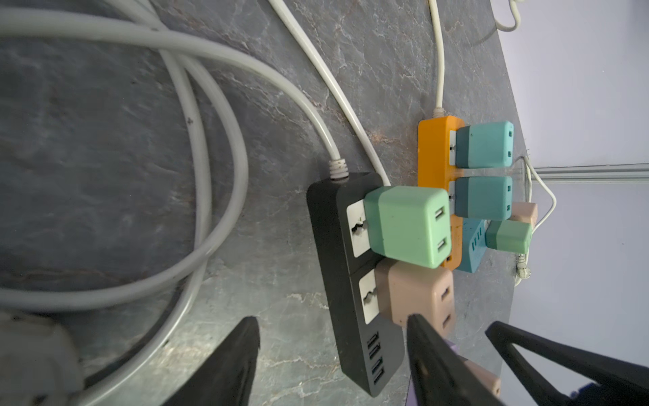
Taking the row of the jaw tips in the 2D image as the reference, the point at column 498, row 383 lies below it.
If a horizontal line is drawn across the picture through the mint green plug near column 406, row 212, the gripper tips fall below it.
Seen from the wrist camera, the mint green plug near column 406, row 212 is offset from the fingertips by 4.6 cm to the right.
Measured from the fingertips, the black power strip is 9.5 cm away.
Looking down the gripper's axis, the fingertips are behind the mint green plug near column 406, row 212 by 5.1 cm.
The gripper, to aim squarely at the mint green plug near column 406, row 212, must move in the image up.
